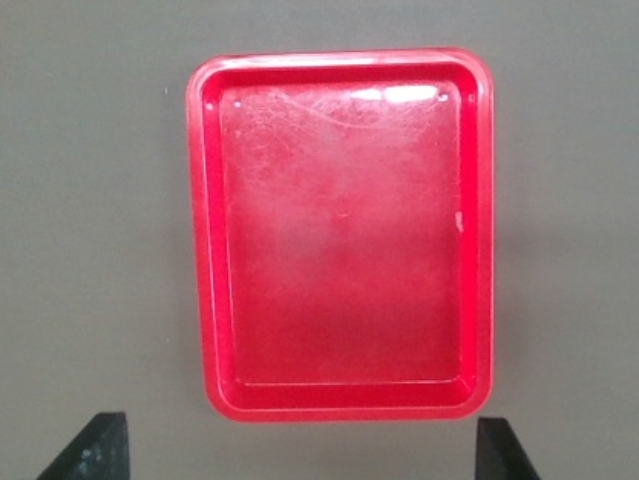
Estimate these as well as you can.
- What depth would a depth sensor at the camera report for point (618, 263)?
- about 540 mm
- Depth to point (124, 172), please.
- about 561 mm
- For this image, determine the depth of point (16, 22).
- about 544 mm
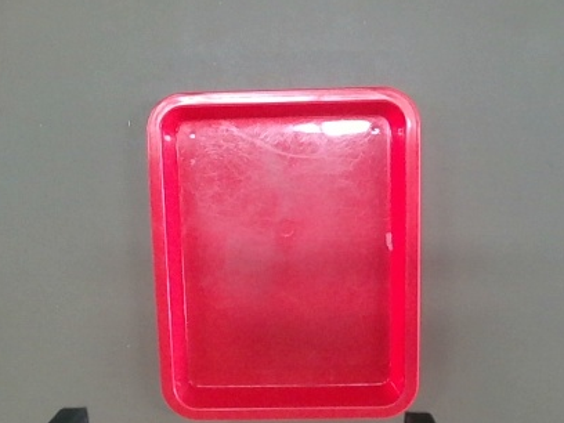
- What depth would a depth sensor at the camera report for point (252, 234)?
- about 559 mm
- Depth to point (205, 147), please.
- about 552 mm
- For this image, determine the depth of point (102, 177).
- about 561 mm
